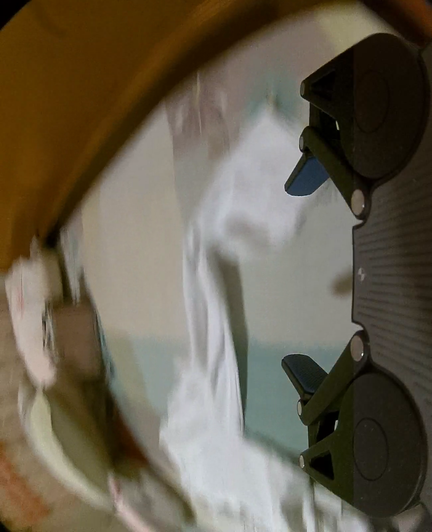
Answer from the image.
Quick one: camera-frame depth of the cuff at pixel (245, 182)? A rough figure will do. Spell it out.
Twenty-two centimetres

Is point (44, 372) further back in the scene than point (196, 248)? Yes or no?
Yes

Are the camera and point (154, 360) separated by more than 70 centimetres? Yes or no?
No

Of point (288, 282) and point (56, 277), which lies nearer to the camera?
Point (288, 282)

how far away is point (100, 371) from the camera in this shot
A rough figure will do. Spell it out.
Fifty-eight centimetres

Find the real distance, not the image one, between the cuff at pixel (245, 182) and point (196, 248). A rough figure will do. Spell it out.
Ten centimetres

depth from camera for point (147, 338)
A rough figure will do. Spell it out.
Forty centimetres

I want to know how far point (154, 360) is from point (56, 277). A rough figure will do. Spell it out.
Forty-nine centimetres

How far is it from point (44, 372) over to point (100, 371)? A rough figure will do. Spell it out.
Twenty-three centimetres

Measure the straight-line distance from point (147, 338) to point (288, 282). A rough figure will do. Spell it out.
Twenty-eight centimetres

